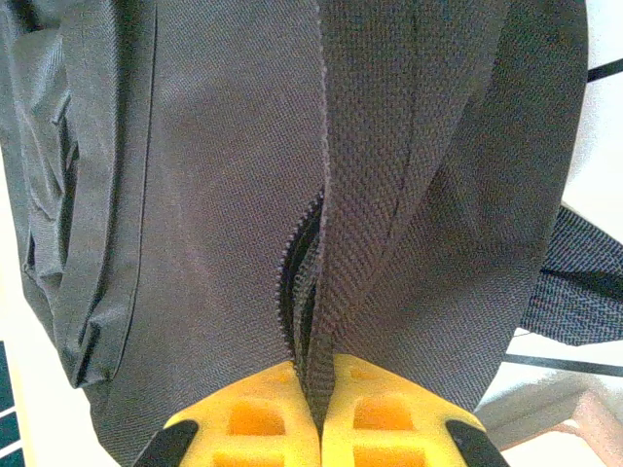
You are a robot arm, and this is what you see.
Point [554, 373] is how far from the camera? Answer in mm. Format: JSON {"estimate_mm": 146}
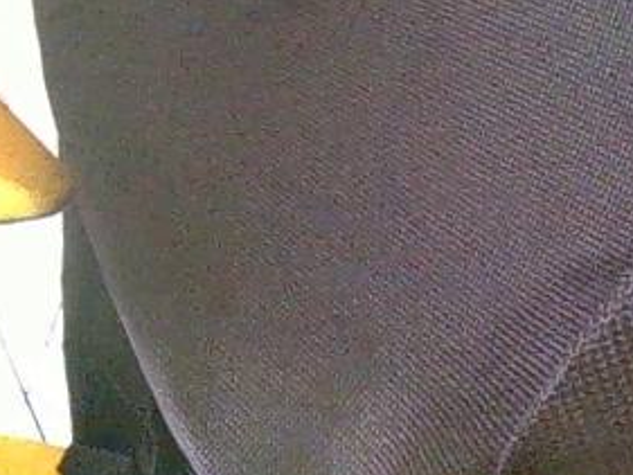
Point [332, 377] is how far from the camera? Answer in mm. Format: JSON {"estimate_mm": 175}
